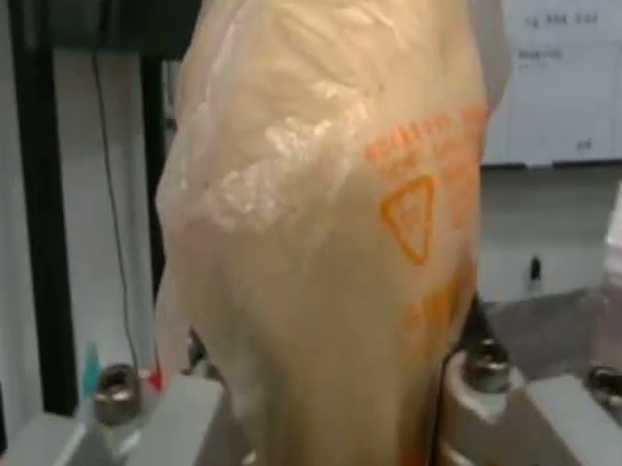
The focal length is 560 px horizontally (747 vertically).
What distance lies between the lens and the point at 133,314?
49.05 inches

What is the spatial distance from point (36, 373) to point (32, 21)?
457 mm

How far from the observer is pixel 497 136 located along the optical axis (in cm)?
259.3

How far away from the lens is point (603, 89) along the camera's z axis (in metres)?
2.569

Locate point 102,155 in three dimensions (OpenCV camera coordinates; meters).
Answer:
(-0.422, -0.119, 1.103)

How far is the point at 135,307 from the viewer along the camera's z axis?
1252 millimetres

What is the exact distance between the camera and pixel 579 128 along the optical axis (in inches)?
101.92

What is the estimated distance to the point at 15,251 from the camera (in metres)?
0.870

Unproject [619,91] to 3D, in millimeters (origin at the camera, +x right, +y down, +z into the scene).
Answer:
(1399, -485, 2571)

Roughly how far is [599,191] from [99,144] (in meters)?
2.509

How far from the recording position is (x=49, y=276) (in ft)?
2.701

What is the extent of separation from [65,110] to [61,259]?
23.3cm

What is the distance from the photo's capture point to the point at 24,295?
0.900 metres

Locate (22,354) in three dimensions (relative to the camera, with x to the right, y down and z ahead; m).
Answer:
(-0.481, 0.152, 0.897)

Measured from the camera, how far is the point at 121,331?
1.180m
